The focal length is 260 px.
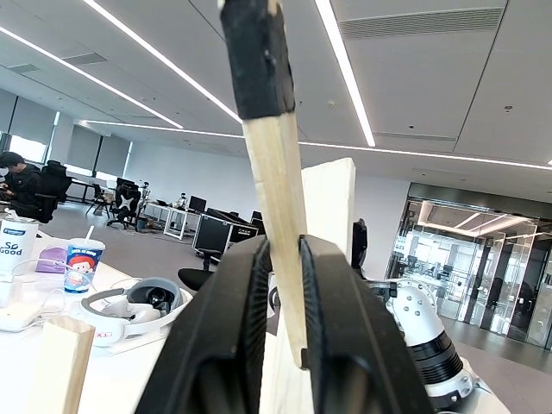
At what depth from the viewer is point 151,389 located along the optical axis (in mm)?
48

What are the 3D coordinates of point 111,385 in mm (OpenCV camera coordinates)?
(-302, 283, 464)

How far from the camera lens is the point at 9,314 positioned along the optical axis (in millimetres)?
544

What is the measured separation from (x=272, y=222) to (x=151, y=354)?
0.630 metres

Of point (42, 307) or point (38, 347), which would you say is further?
point (42, 307)

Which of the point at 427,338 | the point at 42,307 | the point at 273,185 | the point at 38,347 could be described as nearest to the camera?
the point at 273,185

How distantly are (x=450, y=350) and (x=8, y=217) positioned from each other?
1099 millimetres

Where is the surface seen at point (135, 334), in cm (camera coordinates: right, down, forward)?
(-35.6, 26.4, 63.8)

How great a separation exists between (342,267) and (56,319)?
0.260m

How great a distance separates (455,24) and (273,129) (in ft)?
8.564

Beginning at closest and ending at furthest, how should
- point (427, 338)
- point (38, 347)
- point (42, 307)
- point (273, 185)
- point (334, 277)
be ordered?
point (334, 277), point (273, 185), point (427, 338), point (38, 347), point (42, 307)

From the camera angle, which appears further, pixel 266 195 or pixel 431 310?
pixel 431 310

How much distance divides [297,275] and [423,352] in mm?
265

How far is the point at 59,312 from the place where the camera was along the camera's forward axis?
64.5cm

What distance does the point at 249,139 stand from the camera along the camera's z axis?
0.085 meters

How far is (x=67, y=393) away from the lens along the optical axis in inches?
7.98

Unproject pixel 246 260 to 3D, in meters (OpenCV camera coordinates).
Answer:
(-0.011, 0.010, 0.077)

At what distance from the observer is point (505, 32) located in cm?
180.2

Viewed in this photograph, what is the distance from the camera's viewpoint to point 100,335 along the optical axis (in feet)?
1.768

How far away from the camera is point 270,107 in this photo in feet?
0.257

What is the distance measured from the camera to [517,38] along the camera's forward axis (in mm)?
1819

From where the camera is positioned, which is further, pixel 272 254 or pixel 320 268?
pixel 272 254

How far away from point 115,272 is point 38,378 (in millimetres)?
912
